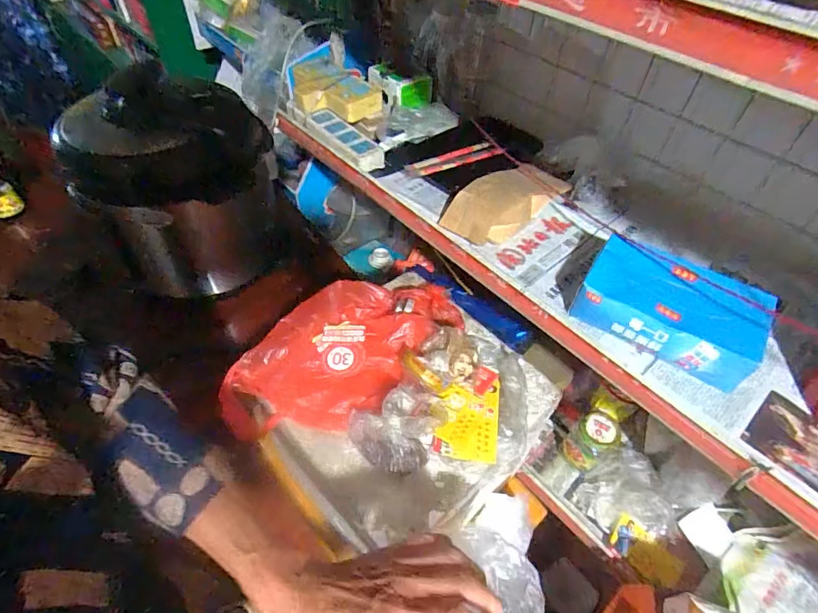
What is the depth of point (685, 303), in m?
0.50
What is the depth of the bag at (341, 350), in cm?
57.4
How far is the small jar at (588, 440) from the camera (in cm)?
75.8
